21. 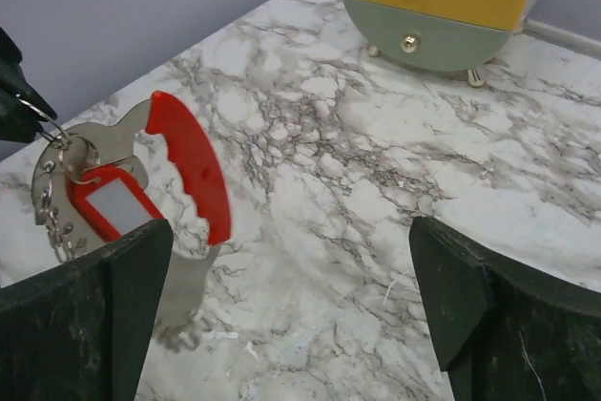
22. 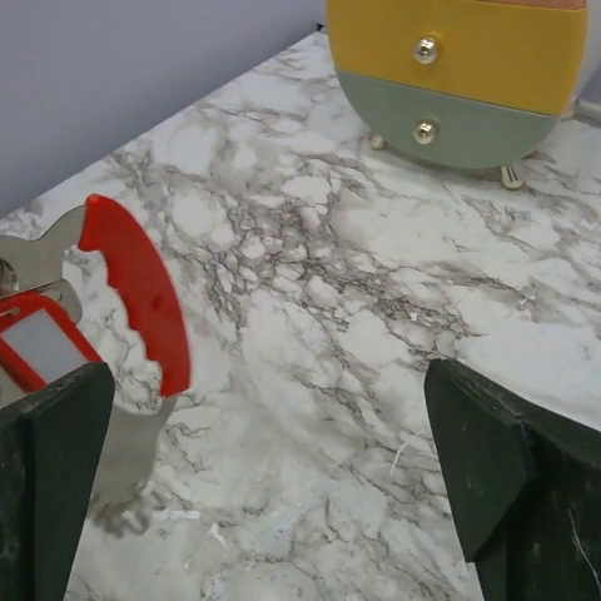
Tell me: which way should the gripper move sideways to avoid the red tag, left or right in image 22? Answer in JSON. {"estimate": "right"}
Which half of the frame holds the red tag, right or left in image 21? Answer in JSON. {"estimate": "left"}
